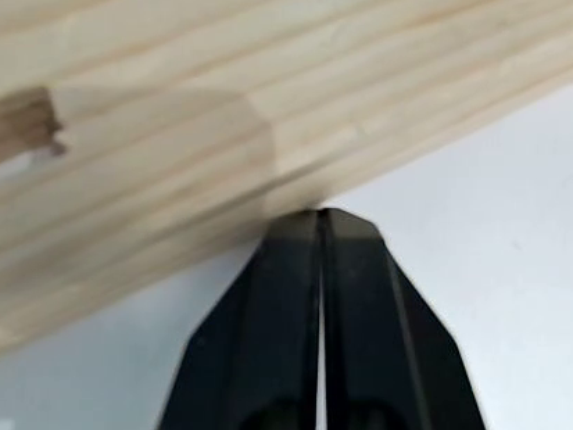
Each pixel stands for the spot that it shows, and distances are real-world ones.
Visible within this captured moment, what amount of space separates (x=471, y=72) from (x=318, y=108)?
33 mm

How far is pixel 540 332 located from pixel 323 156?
0.073 m

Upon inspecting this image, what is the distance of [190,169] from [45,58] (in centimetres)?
3.6

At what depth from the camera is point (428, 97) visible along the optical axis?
84 millimetres

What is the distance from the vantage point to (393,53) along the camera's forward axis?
0.280 ft

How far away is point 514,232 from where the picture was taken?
0.107m

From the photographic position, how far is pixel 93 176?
7.9 cm

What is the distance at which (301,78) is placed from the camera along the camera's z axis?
0.085 meters

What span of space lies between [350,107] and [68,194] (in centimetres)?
5.5

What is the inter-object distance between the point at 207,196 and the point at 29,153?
0.039 m

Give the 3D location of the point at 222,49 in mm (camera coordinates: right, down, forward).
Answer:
(-13, -34, 86)

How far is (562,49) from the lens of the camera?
92 millimetres

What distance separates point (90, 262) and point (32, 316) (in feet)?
0.065

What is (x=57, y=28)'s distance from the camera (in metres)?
0.084

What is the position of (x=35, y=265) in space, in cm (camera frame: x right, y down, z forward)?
(-4.3, 0.9, 7.6)

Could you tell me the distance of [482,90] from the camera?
9.2cm

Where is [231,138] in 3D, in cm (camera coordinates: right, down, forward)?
(-1.1, -1.5, 8.2)

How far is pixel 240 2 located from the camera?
0.286 feet
